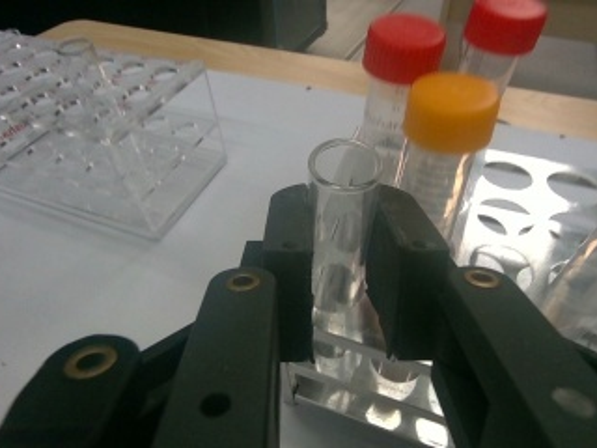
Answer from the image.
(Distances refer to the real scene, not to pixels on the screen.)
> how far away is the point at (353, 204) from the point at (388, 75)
About 43 mm
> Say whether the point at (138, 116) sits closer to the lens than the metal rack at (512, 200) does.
No
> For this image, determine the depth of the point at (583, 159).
About 269 mm
